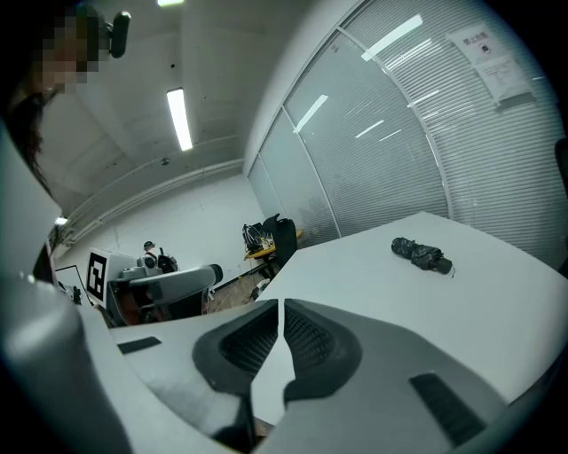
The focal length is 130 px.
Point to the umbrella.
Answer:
[422,254]

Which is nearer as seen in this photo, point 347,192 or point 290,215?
point 347,192

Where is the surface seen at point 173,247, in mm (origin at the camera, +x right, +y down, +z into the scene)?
(-2378, 414, 2372)

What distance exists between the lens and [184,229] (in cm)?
249.6

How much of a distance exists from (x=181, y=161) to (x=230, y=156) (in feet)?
3.686

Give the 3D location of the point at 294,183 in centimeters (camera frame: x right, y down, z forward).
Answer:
(12.8, -61.6, 175.8)

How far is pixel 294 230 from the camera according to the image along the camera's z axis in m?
1.113

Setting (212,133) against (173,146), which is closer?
(173,146)

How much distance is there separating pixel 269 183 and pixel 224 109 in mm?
1688

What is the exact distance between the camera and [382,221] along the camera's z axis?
0.992 m

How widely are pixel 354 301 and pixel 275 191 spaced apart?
83.36 inches

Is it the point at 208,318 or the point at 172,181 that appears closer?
the point at 208,318

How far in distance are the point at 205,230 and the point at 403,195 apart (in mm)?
3206

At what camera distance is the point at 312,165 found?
4.513 feet

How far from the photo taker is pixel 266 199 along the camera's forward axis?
264.6cm

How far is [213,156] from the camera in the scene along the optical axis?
2.678 metres

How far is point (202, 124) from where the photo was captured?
1.980 m

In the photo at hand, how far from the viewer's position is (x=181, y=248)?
2434mm
